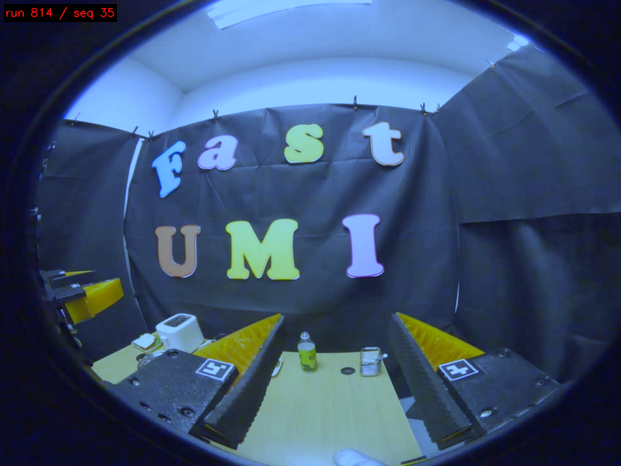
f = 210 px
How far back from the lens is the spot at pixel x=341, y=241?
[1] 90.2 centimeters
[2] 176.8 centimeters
[1]
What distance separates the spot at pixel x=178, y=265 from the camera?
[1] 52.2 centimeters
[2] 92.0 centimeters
[2]
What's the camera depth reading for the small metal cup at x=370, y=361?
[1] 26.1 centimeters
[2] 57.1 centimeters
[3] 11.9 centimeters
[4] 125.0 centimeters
[2]
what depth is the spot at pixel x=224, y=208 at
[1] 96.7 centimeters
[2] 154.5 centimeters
[1]
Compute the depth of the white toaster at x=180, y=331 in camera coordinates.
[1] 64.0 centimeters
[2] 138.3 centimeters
[1]
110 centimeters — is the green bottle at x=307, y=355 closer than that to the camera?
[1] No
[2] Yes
[2]
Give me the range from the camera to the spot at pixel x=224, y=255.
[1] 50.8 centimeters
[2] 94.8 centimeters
[2]
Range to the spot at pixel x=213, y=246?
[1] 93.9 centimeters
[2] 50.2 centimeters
[1]
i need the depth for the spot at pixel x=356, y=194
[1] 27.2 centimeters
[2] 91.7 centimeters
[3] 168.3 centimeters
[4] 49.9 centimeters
[2]
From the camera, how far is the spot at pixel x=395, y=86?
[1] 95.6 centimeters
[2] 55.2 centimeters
[1]
